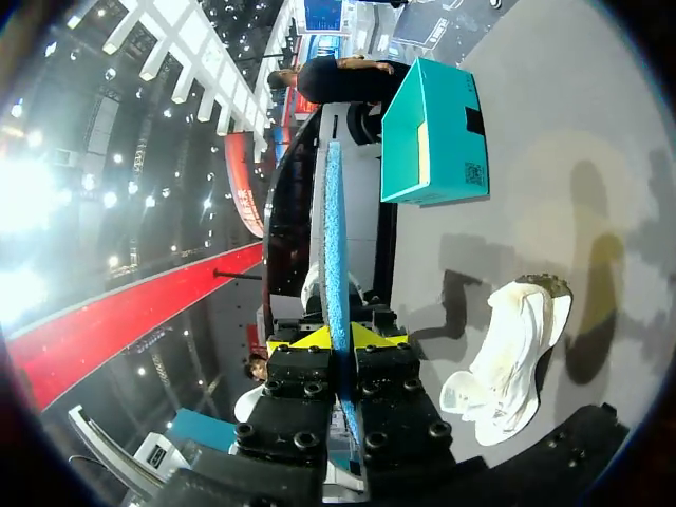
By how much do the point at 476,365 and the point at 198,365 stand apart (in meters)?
7.11

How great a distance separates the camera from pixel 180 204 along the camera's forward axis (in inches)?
178.51

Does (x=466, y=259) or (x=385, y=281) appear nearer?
(x=466, y=259)

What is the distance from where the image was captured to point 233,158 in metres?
5.59

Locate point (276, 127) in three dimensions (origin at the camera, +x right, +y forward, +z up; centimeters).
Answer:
(-194.6, 573.0, 339.5)

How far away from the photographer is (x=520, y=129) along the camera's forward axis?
25.1cm

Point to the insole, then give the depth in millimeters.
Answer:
(336, 265), 94 millimeters

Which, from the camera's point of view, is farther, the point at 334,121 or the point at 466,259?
the point at 334,121

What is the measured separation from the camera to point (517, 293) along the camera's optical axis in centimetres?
19.4

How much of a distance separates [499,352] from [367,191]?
2.54 meters

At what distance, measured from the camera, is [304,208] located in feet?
8.80

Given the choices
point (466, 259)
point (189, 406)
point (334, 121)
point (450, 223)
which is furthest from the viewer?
point (189, 406)

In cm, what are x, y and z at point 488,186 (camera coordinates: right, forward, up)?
(28.8, 36.5, 11.3)

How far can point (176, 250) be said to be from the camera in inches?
180.24

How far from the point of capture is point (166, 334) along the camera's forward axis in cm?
383.2

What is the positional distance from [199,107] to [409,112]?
6.42m

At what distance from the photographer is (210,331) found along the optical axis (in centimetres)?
556.9

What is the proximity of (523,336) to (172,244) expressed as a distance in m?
6.15
